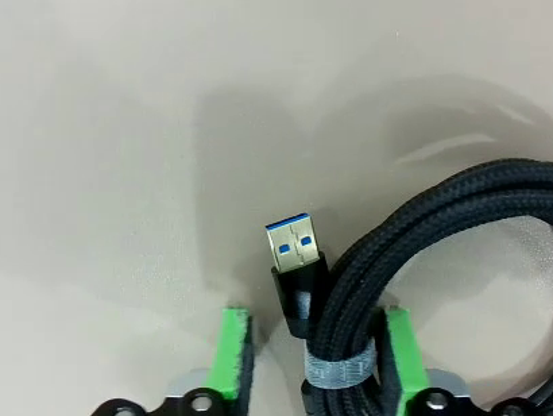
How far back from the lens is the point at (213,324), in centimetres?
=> Estimated at 15.9 centimetres.
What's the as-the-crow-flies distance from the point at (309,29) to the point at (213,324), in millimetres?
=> They're about 97 millimetres apart.
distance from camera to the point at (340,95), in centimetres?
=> Approximately 13.0 centimetres.
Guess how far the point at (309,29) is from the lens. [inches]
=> About 4.9 inches.
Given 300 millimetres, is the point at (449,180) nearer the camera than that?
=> Yes
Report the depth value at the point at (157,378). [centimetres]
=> I'd estimate 16.9 centimetres.
